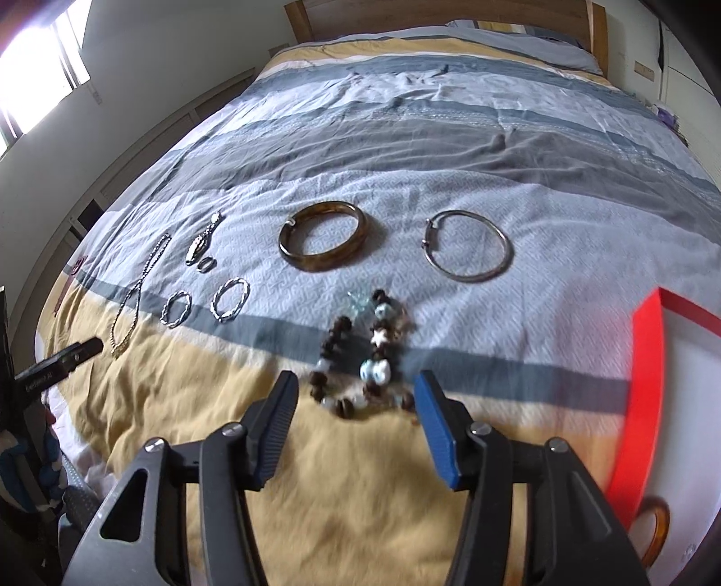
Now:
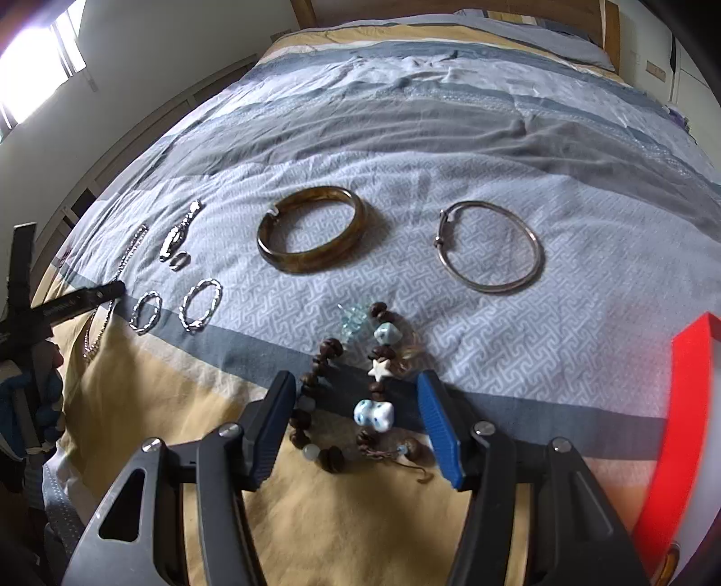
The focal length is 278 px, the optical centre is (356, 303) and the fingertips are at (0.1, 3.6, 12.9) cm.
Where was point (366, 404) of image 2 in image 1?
[369, 363]
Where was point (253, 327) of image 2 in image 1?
[279, 312]
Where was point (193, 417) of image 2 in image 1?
[228, 389]
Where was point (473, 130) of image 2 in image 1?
[457, 148]
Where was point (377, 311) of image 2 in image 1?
[377, 295]
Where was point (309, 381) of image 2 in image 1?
[326, 346]
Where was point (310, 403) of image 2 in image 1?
[326, 366]
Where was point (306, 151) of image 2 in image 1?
[314, 170]
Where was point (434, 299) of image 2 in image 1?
[421, 286]
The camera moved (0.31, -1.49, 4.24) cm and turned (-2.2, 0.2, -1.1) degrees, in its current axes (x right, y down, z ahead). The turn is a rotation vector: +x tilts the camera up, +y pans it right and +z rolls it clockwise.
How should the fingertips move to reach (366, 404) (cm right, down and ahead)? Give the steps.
Same point in image 1: (369, 363)
Lens distortion: too large to triangulate
Depth by eye ≈ 11.1 cm
Right of the camera ≈ 0.4 cm
Down from the camera ≈ 4.2 cm
Offset = (right, down, depth) - fingertips = (0.4, 4.2, 11.1) - (0.1, 3.6, 12.9) = (0.3, 0.6, -1.8) cm
Between the fingers? yes
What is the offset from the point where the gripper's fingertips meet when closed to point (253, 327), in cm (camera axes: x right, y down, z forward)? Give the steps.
Same point in image 1: (279, 312)
Lens distortion: small
Corrected for the turn = (279, 312) rotated by (2.2, -0.2, 1.1) degrees = (278, 300)
Disparity in y = 300 - 327 = -27 px
Pixels from centre = 300 - 303 = -3 px
Depth = (focal length × move down - pixels from centre × move ahead) / disparity = (278 × (-1.49) - (-3) × 4.24) / (-27) = (-414.22 - (-12.72)) / (-27) = -401.5 / (-27) = 14.9 cm
Right of the camera ≈ -5.9 cm
Down from the camera ≈ 1.3 cm
Offset = (right, down, depth) - fingertips = (-5.9, 1.3, 14.9) - (0.1, 3.6, 12.9) = (-6.0, -2.3, 2.0) cm
Between the fingers? no
